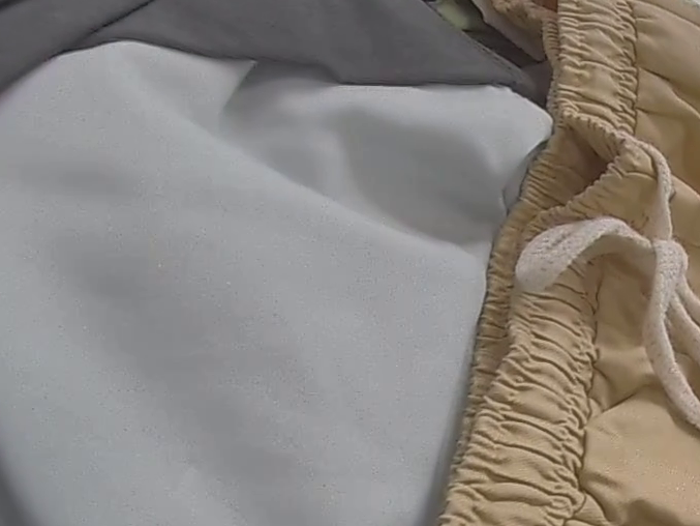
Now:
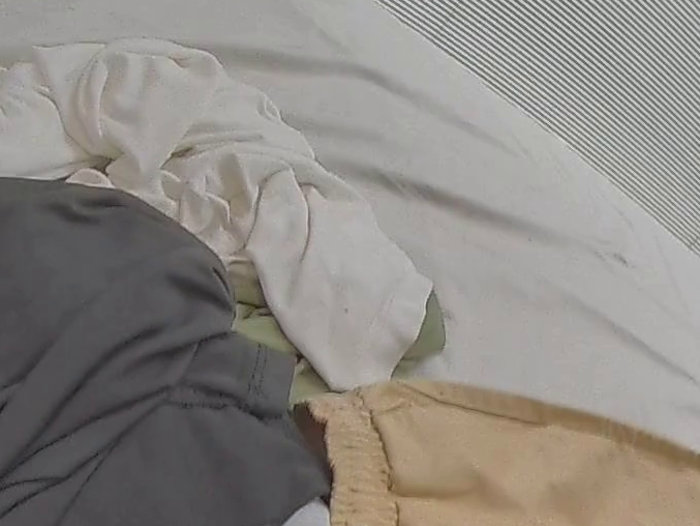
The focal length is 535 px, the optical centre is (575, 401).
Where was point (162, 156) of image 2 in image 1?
out of view
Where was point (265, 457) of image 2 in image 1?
[431, 25]
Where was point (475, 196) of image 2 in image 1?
out of view
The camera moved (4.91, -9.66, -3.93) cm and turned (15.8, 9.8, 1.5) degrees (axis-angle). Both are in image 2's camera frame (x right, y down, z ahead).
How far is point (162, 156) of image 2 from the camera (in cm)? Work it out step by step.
In image 1: out of view, so can't triangulate
Depth ≈ 20.9 cm
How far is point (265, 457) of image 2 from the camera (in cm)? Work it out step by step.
In image 1: (431, 25)
Lens distortion: too large to triangulate
Depth ≈ 19.4 cm
